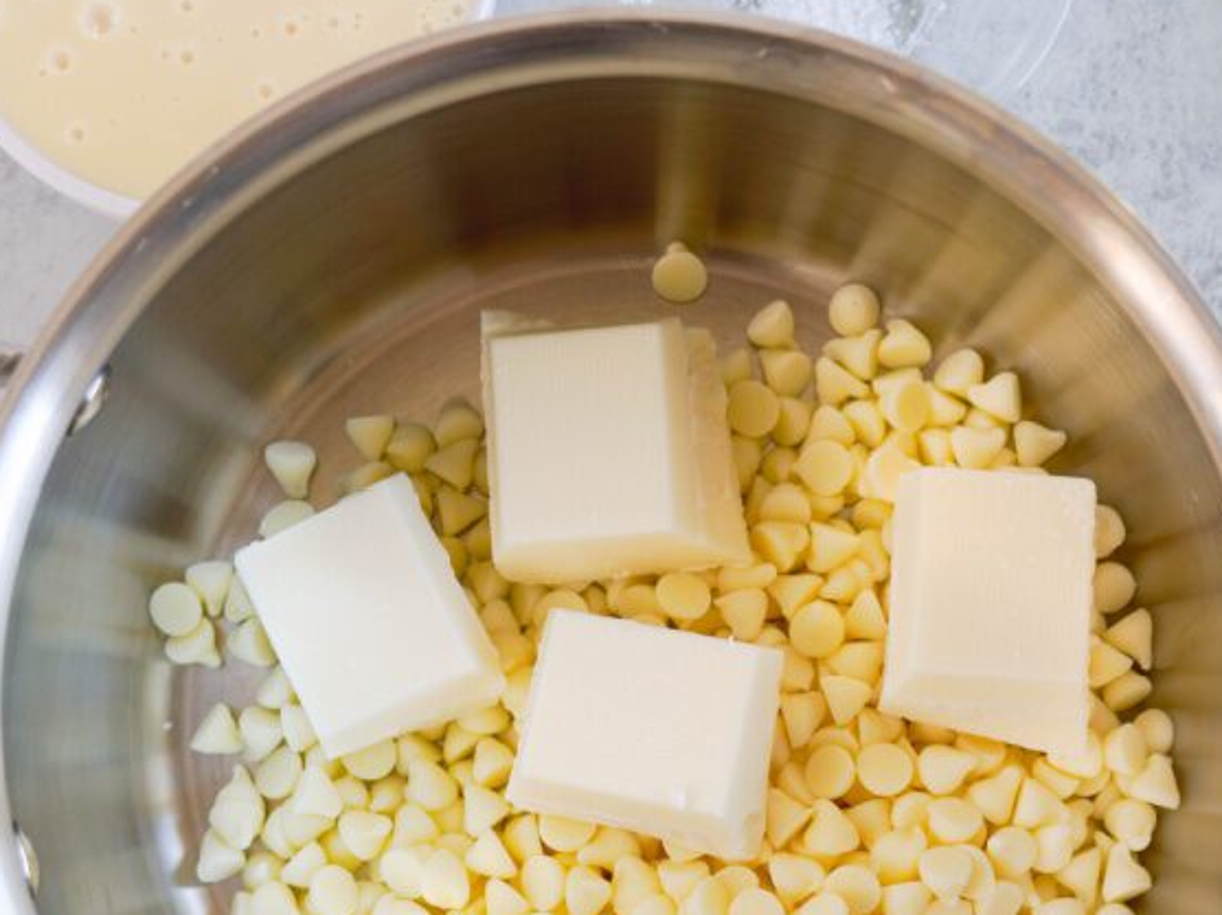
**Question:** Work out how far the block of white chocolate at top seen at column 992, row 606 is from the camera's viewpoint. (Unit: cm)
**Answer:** 48.3 cm

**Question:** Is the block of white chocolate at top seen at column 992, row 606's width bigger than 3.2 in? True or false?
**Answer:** False

